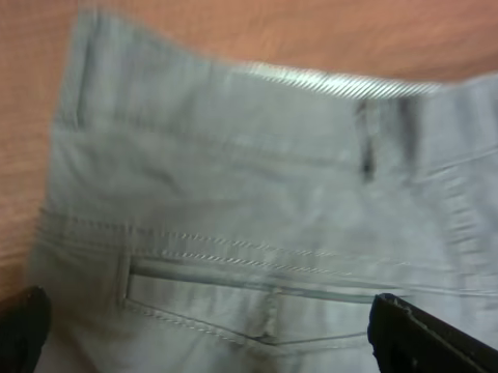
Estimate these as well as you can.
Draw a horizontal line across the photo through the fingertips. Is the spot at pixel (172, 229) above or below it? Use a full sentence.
In the photo, the spot at pixel (172, 229) is above the fingertips.

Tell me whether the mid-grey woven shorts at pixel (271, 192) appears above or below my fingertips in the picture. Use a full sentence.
The mid-grey woven shorts at pixel (271, 192) appears above the fingertips in the picture.

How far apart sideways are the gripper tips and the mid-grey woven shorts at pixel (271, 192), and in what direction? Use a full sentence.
Lining my fingers up with the mid-grey woven shorts takes a sideways move of 3.0cm to the right.

